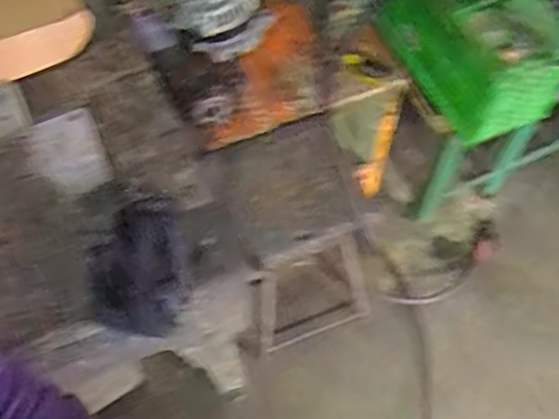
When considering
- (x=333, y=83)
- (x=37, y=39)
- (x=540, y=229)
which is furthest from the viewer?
(x=540, y=229)

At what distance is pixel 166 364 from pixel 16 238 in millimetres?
478

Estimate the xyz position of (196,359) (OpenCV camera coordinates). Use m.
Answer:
(-0.139, 0.251, 1.030)

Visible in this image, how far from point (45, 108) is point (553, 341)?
1187 millimetres

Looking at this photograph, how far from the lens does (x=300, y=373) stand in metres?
1.36

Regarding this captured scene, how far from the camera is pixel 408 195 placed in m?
1.65

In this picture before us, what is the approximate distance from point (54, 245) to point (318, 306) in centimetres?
66.4

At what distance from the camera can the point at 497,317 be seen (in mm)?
1439

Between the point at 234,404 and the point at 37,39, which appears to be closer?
the point at 37,39

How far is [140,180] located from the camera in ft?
3.24

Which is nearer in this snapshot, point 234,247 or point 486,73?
point 234,247

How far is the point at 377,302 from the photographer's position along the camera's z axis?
4.570ft

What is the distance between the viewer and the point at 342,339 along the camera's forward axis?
1387mm

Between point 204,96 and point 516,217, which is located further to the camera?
point 516,217

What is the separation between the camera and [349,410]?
1304 mm

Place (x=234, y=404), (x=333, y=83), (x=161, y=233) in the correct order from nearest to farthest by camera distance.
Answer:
(x=161, y=233), (x=333, y=83), (x=234, y=404)

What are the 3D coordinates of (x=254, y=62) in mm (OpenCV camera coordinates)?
(-49, -287, 1203)

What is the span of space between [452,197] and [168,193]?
834 mm

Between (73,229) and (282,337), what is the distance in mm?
615

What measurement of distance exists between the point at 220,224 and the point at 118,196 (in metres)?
0.17

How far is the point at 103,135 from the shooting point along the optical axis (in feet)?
3.45

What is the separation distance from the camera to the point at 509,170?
4.942 ft

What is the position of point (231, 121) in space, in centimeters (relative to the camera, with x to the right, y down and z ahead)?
(-8.6, -16.0, 111.7)
